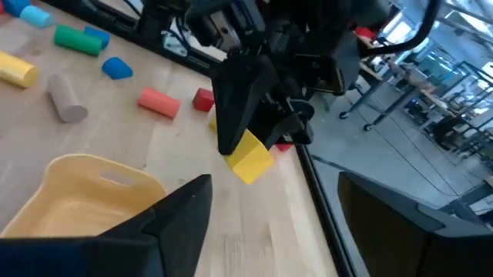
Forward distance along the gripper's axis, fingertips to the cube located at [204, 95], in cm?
Along the gripper's pointing direction, the cube located at [204, 95] lies ahead of the fingertips by 35.7cm.

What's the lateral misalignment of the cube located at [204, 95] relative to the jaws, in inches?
The TCP must translate sideways to align with the cube located at [204, 95], by 3.6in left.

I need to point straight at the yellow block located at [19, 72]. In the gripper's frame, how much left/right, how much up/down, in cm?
To line the gripper up with the yellow block located at [19, 72] in its own frame, it should move 27.8cm left and 2.7cm up.

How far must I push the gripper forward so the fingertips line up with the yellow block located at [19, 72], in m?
In the gripper's forward direction, the gap from the tips to the yellow block located at [19, 72] measures 0.201m.

